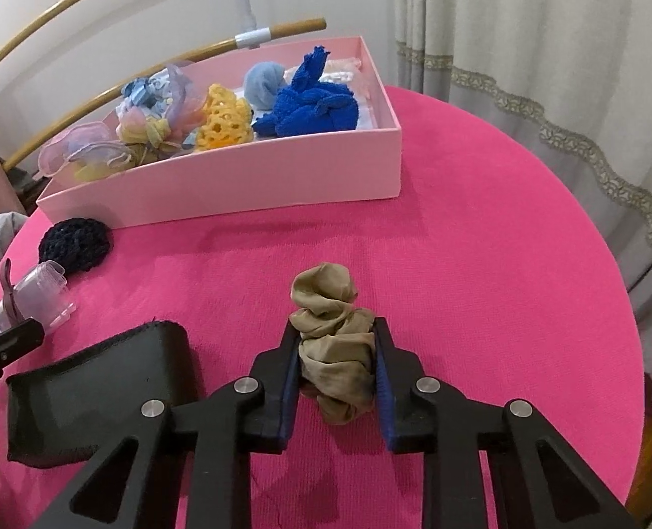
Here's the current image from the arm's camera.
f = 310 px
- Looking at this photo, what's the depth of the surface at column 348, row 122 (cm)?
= 19.3
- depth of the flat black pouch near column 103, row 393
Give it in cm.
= 9.9
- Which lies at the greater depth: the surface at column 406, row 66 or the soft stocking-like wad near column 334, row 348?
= surface at column 406, row 66
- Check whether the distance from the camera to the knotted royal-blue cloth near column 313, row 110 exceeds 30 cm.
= no
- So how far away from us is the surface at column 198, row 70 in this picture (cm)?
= 30.6
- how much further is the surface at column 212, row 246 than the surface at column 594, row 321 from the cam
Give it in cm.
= 5.8
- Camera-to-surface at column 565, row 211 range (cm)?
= 16.3
